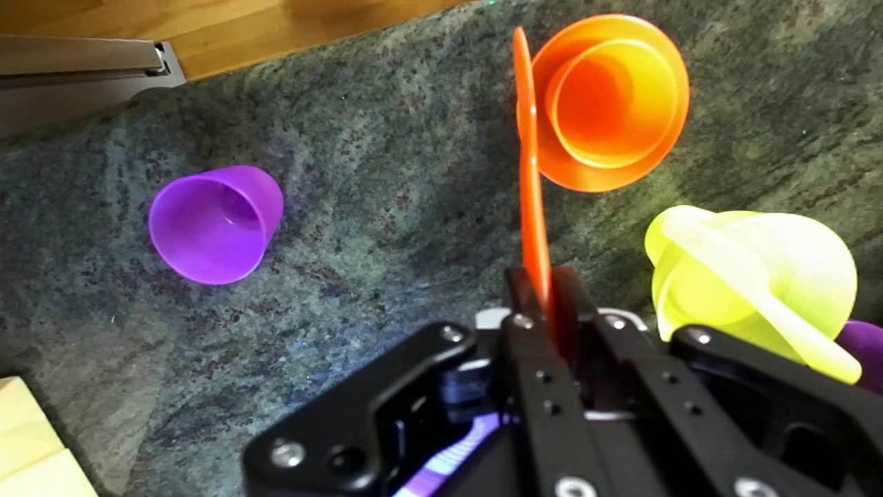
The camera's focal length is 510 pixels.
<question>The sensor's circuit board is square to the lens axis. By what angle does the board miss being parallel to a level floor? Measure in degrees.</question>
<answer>~21 degrees</answer>
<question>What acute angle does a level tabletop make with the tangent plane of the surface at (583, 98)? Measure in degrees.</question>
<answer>~1 degree</answer>
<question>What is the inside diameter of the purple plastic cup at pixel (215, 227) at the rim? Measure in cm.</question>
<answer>~7.1 cm</answer>
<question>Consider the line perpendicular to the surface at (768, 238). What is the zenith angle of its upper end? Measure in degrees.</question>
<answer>~8 degrees</answer>
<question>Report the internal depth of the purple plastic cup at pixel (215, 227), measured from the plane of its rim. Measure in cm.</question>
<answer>~8.2 cm</answer>
